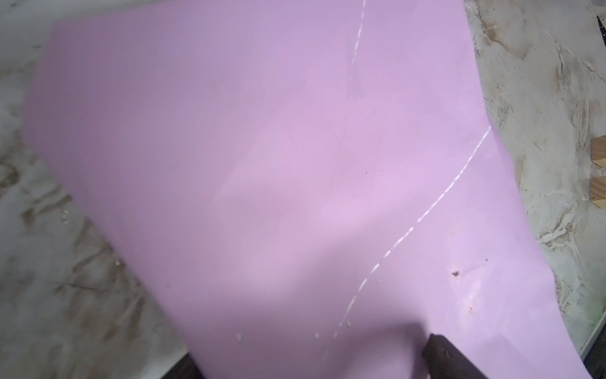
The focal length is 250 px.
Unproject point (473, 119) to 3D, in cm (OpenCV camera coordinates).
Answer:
(7.7, -2.9, 11.1)

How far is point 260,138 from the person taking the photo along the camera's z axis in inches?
3.13

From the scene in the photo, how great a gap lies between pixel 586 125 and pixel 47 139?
1.692ft

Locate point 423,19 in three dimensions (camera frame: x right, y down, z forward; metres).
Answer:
(0.047, -0.061, 0.099)

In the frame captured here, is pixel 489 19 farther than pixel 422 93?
Yes

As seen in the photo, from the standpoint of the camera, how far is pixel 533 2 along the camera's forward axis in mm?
295

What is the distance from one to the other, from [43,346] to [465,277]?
0.577ft

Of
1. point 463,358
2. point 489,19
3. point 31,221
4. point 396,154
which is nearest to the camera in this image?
point 463,358

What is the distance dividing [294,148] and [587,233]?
0.40 meters

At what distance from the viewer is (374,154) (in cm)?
8.8

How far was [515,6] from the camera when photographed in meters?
0.28

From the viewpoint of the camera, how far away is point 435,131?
0.10 m

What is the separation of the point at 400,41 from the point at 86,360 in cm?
18.0

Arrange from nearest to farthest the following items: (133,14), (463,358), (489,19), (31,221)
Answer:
(463,358), (31,221), (133,14), (489,19)

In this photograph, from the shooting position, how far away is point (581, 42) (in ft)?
1.08

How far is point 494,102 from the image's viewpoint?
243 millimetres

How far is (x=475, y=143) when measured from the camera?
10.3 cm

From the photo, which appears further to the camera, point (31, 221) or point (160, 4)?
point (160, 4)

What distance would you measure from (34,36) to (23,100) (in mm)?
28

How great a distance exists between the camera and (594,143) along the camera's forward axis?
30.5 cm

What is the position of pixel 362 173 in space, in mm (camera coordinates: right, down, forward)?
(21, -5, 86)

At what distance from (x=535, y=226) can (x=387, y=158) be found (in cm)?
26.2

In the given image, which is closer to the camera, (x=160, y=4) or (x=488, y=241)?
(x=488, y=241)
